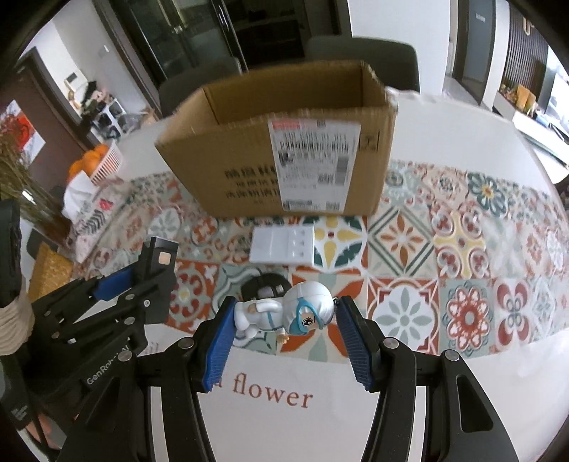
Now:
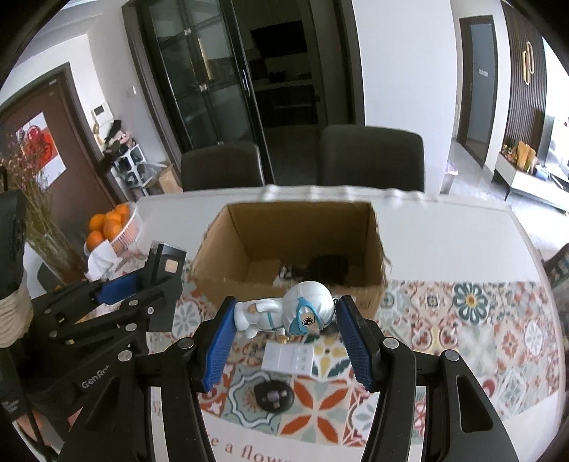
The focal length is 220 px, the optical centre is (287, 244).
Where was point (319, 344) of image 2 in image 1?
[319, 227]
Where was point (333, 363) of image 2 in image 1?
[340, 248]
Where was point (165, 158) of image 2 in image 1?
[145, 105]
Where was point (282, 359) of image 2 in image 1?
[275, 245]
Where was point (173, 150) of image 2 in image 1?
[152, 95]
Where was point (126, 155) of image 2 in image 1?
[105, 111]
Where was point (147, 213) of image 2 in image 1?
[127, 147]
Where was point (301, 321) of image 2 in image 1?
moved
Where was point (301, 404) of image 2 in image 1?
hidden
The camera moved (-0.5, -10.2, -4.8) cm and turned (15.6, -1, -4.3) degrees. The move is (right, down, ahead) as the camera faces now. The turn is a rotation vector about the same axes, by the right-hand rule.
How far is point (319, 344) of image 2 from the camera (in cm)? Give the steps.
Match in image 1: (319, 227)
Lens distortion: too large to triangulate
Depth by eye ≈ 31.9 cm
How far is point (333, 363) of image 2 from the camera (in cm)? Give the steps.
Match in image 1: (340, 248)
Lens distortion: too large to triangulate
Depth by eye ≈ 29.4 cm
